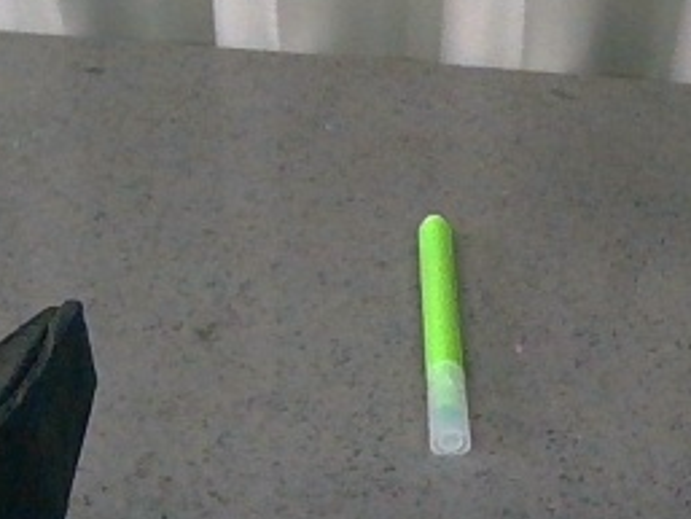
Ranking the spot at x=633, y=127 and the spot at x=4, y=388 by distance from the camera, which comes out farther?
The spot at x=633, y=127.

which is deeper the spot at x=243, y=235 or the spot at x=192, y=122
The spot at x=192, y=122 is the more distant one.

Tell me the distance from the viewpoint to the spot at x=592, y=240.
52.3 centimetres.

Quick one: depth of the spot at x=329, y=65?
66.7 centimetres or so.

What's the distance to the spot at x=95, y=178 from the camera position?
The spot at x=95, y=178 sits about 56.3 centimetres away.

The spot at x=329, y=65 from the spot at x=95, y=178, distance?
Close to 17.6 centimetres.

